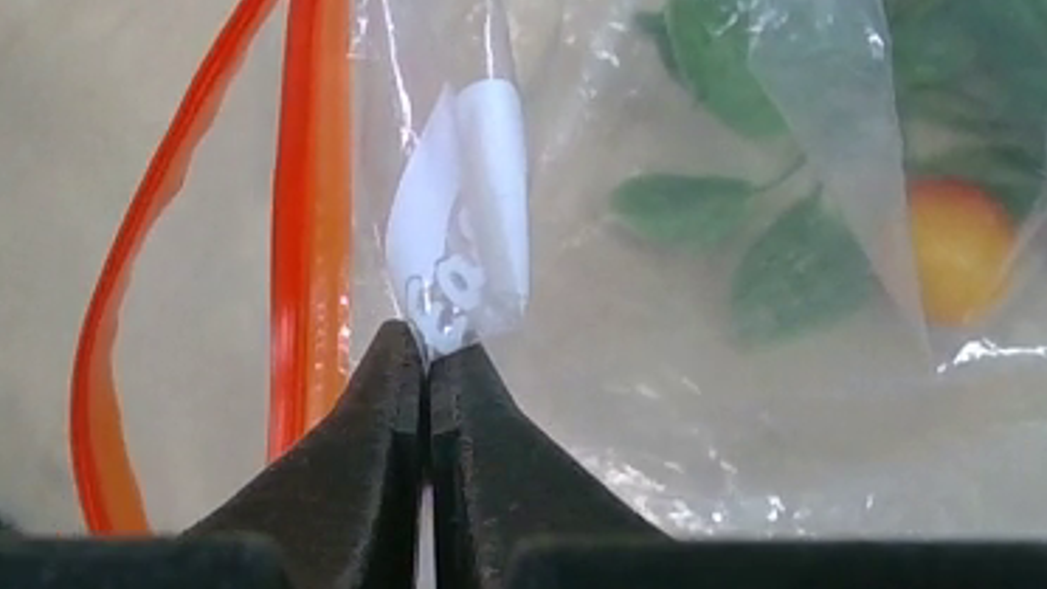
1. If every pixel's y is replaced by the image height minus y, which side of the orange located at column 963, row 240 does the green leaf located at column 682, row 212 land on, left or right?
left
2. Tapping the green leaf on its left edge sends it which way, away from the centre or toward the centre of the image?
away from the centre
